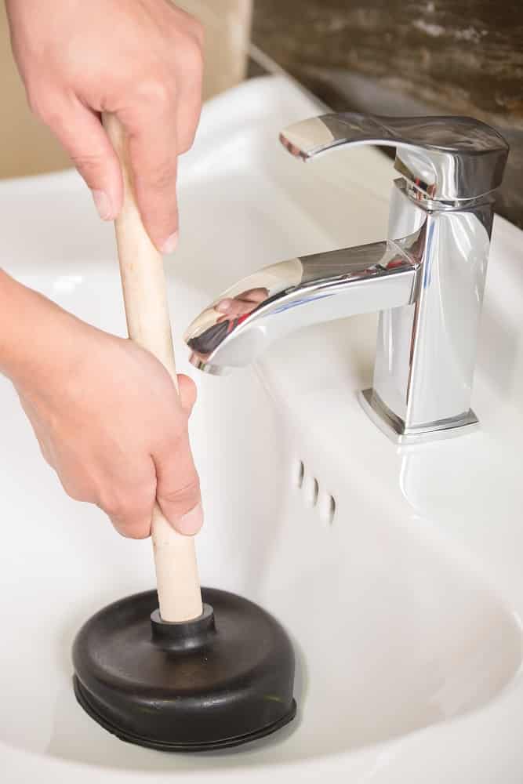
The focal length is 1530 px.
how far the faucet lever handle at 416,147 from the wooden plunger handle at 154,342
Approx. 6.5 inches.
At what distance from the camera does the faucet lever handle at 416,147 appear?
Approx. 30.1 inches.
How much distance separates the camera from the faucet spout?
Approx. 30.8 inches.
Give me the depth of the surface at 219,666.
Approx. 31.7 inches.
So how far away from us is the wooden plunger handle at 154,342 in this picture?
Approx. 30.9 inches.
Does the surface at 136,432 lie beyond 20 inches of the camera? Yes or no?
Yes.
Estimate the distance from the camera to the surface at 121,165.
Approx. 30.8 inches.
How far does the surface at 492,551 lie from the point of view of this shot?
Approx. 30.3 inches.
